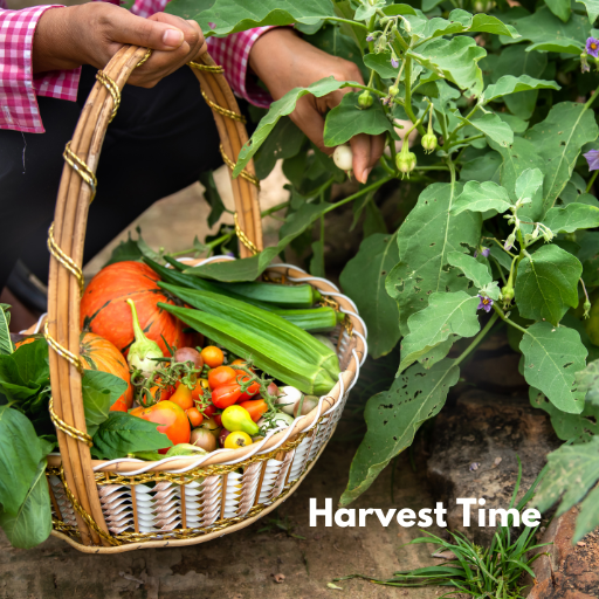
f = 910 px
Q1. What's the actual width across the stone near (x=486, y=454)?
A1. 14.6cm

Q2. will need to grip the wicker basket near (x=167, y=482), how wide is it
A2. 25.5cm

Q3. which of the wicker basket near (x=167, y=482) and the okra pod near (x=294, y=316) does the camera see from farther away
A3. the okra pod

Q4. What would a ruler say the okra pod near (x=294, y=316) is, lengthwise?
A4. 20.1cm

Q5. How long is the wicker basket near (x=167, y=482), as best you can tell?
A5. 40.5cm

